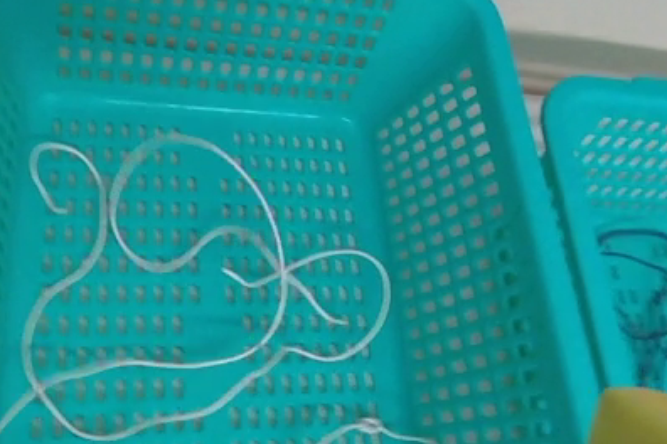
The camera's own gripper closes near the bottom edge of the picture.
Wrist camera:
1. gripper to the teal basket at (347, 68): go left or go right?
Right.
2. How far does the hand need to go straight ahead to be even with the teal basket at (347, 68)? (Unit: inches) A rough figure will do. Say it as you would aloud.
Eleven inches.
